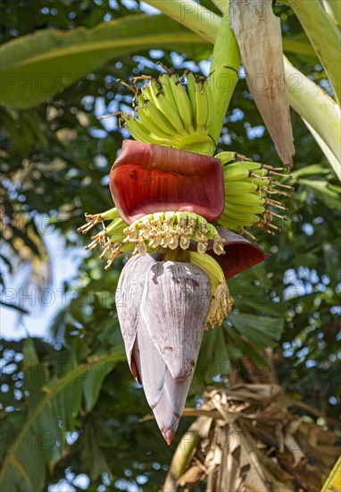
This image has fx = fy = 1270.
Width of the bunch of green bananas at (174, 113) please.
Options: 0.29 metres | 0.04 metres | 0.08 metres | 0.15 metres
Answer:
0.15 metres
